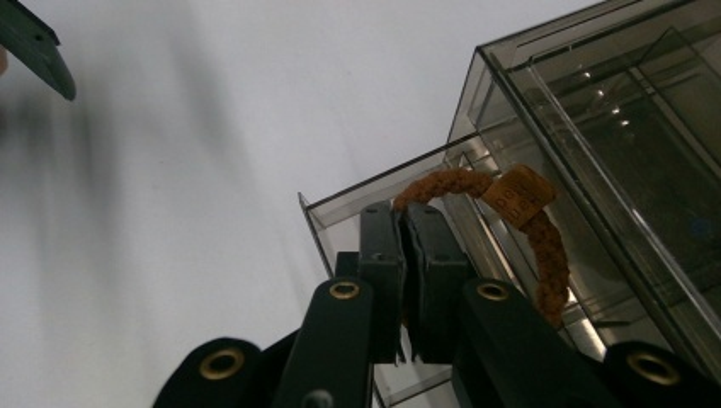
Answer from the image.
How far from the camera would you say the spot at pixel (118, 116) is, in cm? 24 centimetres
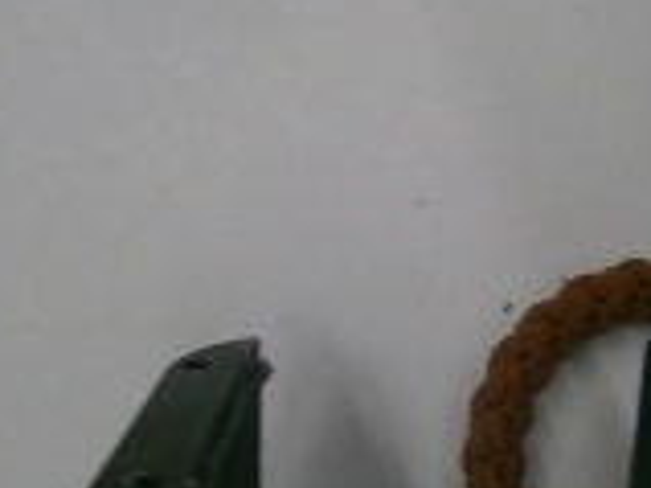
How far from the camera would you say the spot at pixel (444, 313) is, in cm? 12 centimetres
